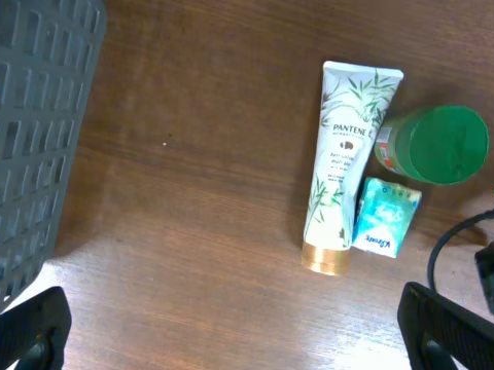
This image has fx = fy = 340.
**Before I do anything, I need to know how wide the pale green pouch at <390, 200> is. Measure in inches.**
It's about 2.0 in across.

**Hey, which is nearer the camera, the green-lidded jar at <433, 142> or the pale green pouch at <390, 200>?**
It's the green-lidded jar.

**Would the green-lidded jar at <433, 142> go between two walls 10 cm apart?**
Yes

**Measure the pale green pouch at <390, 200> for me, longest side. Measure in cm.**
around 7.5 cm

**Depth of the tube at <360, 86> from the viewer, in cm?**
It's about 32.6 cm away.

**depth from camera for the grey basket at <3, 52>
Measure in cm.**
I'd say 19.5 cm.

